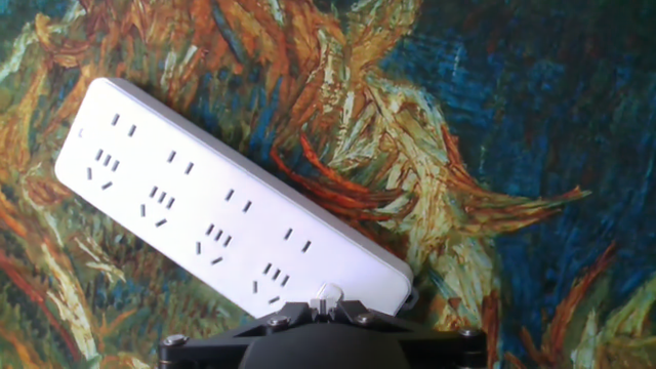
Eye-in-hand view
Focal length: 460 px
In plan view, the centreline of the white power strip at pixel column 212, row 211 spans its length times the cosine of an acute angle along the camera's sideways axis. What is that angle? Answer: 31°
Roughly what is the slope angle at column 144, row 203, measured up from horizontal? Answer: 1°
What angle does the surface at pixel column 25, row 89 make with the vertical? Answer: 90°
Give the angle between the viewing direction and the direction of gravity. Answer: 15°
